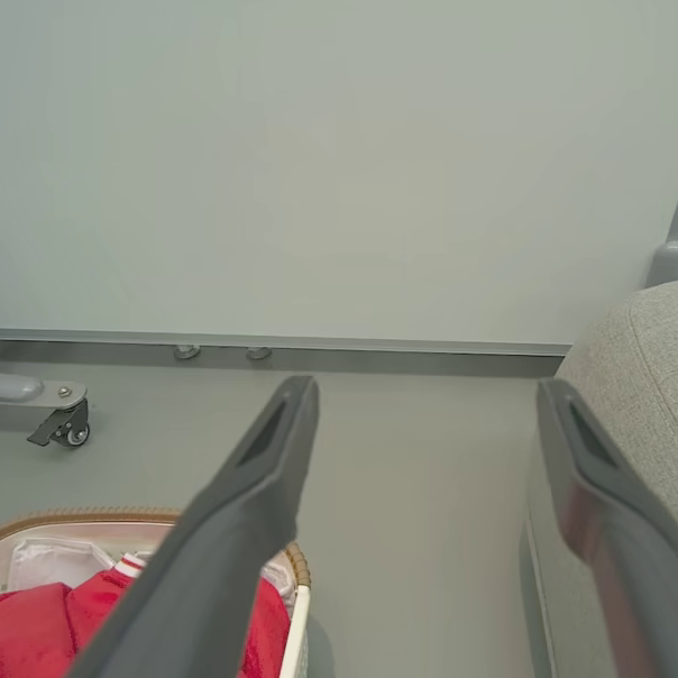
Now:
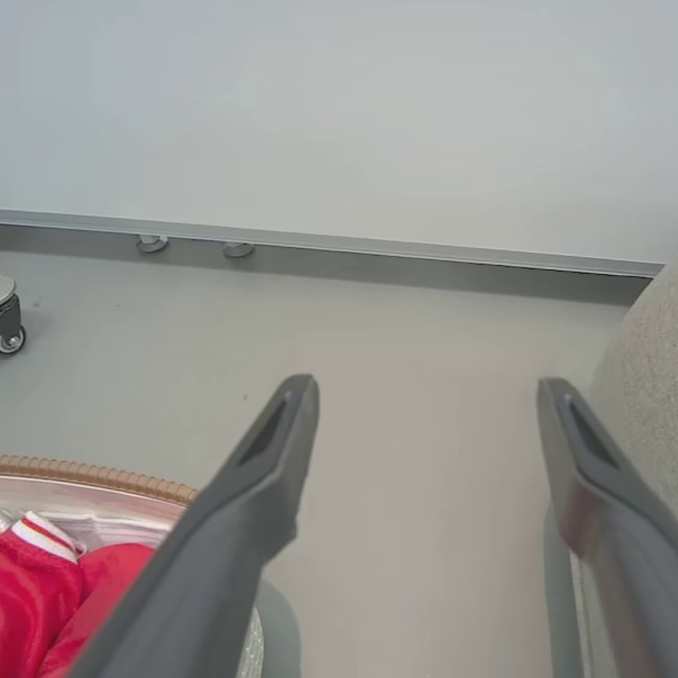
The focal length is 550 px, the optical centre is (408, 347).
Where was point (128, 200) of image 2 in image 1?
[175, 318]
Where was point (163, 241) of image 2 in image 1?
[196, 349]
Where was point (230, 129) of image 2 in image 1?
[260, 263]
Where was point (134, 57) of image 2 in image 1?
[190, 217]
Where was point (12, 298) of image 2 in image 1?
[83, 400]
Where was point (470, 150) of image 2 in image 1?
[440, 271]
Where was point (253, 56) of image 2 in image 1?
[279, 214]
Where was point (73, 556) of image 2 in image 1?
hidden
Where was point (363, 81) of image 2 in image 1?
[359, 227]
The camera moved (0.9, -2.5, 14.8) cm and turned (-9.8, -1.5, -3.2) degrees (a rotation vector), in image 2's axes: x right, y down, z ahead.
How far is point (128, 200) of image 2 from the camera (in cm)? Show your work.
In image 1: (175, 318)
Lens distortion: small
Corrected for the turn = (175, 318) rotated by (9.8, 1.5, 3.2) degrees = (191, 210)
Shift in x = 191 - 128 = 63 px
Pixels from centre = 191 - 408 = -217 px
Depth = (focal length * move right - pixels from centre * move ahead) / shift = (550 * 0.9 - (-217) * 14.8) / 63 = (495 - (-3211.6)) / 63 = 3706.6 / 63 = 58.8 cm
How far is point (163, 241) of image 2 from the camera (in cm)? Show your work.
In image 1: (196, 349)
Lens distortion: small
Corrected for the turn = (196, 349) rotated by (9.8, 1.5, 3.2) degrees = (212, 243)
Shift in x = 212 - 163 = 49 px
Pixels from centre = 212 - 408 = -196 px
Depth = (focal length * move right - pixels from centre * move ahead) / shift = (550 * 0.9 - (-196) * 14.8) / 49 = (495 - (-2900.8)) / 49 = 3395.8 / 49 = 69.3 cm
